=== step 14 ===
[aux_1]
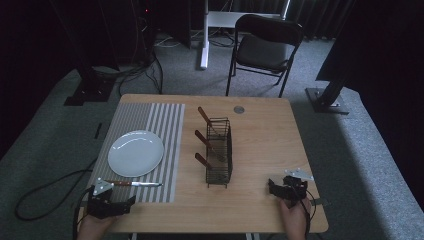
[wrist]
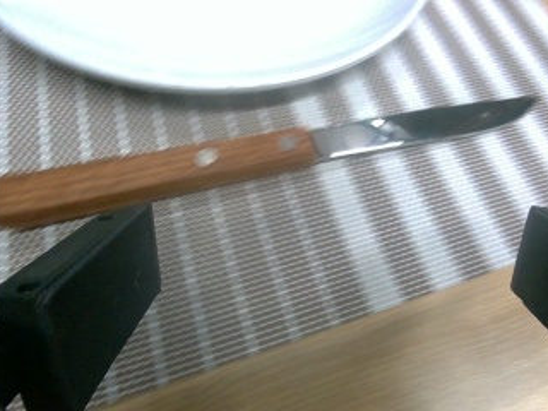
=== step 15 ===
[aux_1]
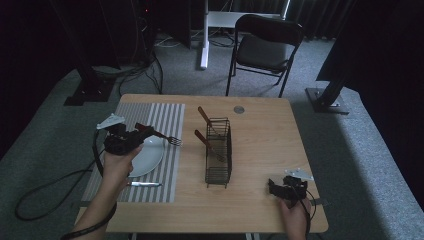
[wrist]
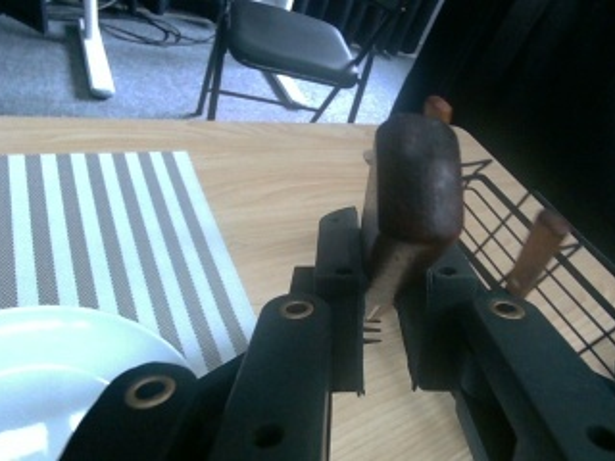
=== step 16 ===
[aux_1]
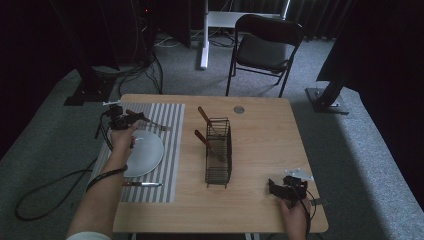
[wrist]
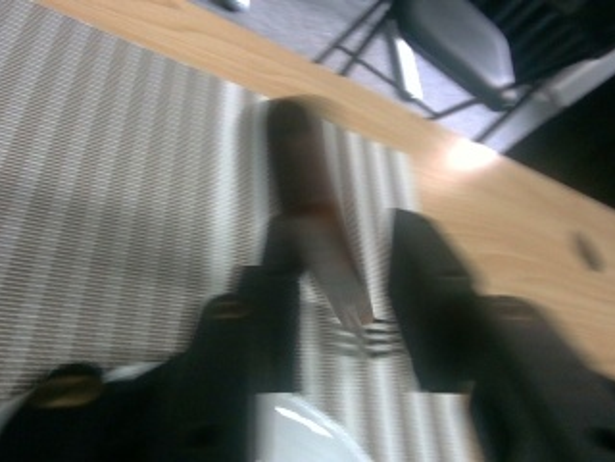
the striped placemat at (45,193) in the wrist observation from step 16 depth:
0.163 metres
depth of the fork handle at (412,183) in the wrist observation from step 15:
0.062 metres
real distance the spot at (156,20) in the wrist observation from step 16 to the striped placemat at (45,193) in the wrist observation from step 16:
0.131 metres
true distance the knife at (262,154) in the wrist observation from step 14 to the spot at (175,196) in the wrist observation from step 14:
0.032 metres
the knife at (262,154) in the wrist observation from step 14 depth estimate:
0.121 metres
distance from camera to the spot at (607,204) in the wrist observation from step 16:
1.401 metres
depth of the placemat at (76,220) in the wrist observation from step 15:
0.345 metres
